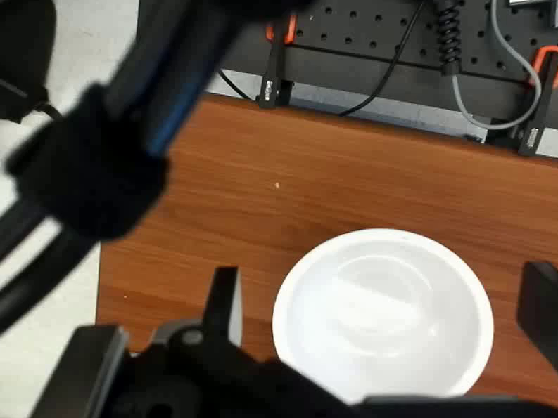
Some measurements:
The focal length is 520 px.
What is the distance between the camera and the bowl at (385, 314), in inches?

22.8 in.

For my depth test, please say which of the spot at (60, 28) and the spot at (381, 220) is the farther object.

The spot at (60, 28).

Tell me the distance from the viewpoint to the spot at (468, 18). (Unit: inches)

20.5 in.

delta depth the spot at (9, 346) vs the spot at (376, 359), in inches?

45.9 in.

